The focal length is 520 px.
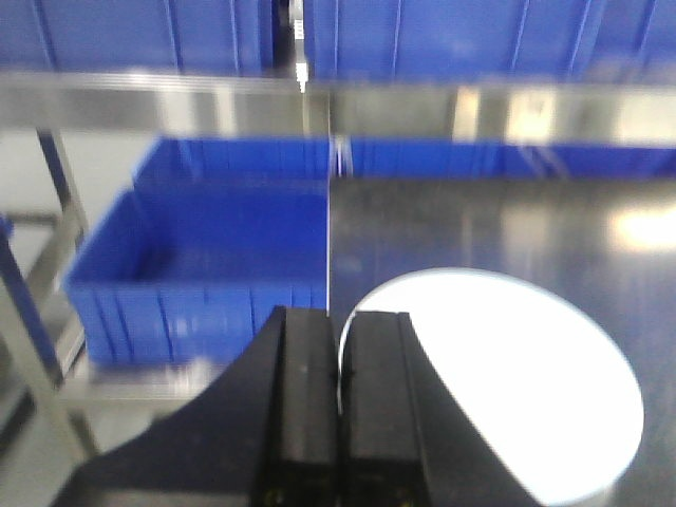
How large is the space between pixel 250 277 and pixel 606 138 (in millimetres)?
754

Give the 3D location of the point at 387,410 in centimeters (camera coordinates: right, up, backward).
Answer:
(1.0, -2.8, -8.2)

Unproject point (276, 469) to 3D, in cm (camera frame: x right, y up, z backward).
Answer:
(-0.7, -3.4, -7.6)

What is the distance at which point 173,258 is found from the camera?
1189 mm

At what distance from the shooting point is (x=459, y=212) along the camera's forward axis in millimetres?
535

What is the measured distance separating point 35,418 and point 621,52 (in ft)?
4.717

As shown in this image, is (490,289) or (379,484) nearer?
(379,484)

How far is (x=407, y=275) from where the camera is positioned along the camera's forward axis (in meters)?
0.454

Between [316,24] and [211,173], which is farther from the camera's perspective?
[211,173]

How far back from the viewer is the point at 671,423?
333mm

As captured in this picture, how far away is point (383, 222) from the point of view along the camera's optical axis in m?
0.522

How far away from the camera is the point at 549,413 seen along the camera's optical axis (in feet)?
1.107

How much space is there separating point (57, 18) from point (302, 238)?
71.8 cm

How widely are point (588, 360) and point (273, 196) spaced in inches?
33.11

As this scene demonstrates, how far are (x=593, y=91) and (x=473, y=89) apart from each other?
122 millimetres

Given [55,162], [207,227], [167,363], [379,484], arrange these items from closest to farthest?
[379,484]
[167,363]
[207,227]
[55,162]

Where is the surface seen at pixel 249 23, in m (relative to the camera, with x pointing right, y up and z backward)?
(-0.081, 0.225, -0.566)

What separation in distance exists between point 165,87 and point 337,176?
8.20 inches

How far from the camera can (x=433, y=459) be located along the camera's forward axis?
2.77 inches

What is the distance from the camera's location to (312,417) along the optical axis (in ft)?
0.280

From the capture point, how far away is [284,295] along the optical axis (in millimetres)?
867

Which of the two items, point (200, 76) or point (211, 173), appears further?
point (211, 173)

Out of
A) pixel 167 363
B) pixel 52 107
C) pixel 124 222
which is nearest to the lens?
pixel 52 107
